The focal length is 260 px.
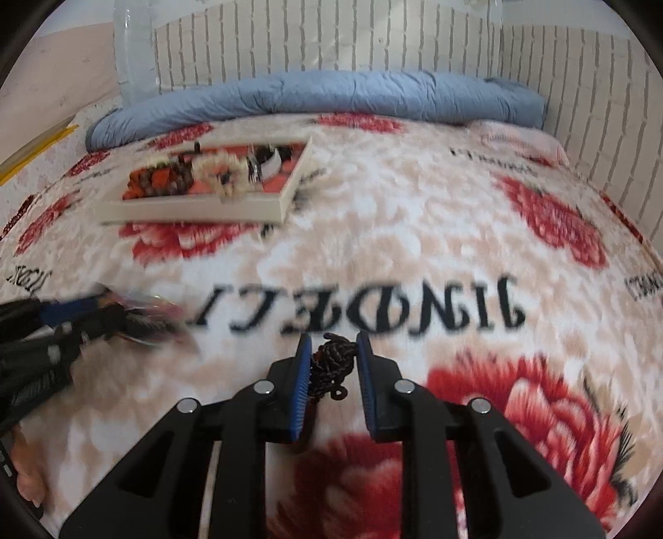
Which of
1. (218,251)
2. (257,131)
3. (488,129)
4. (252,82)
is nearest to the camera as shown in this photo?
(218,251)

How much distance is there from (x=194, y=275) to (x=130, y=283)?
0.079 metres

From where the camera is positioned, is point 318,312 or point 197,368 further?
point 318,312

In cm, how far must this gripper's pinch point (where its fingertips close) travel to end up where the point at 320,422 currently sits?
5.0

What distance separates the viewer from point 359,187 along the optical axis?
1.086ft

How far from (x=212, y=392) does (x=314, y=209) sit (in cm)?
22.8

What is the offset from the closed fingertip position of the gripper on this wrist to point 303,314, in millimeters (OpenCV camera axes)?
(-22, -5, 58)

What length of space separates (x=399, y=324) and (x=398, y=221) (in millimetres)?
134

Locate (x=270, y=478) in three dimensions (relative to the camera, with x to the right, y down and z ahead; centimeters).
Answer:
(-3.2, 10.8, 9.9)

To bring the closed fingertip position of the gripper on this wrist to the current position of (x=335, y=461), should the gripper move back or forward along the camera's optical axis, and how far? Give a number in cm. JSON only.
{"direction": "back", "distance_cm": 2.2}

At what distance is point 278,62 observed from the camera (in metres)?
0.899

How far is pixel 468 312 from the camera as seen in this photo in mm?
182

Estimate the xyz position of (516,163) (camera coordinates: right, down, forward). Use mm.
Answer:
(502, -294, 515)

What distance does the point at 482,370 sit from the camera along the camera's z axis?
0.473 feet

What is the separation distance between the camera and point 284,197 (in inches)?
10.62

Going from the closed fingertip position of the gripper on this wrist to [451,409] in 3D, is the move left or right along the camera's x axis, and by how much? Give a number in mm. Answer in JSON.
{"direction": "right", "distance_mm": 38}

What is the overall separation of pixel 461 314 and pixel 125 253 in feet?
1.193

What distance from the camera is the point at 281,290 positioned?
20.5 cm

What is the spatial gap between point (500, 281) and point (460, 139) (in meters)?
0.601

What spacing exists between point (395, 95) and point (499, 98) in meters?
0.387

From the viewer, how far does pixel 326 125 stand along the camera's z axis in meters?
0.597

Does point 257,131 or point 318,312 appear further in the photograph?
point 257,131

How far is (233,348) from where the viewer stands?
0.163 metres

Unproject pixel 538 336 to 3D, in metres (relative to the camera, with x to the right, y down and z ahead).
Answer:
(0.176, 0.054, 0.159)

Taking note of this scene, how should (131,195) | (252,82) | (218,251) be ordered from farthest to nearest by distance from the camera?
(252,82), (131,195), (218,251)

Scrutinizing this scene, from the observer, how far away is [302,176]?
356 millimetres

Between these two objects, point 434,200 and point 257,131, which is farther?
point 257,131
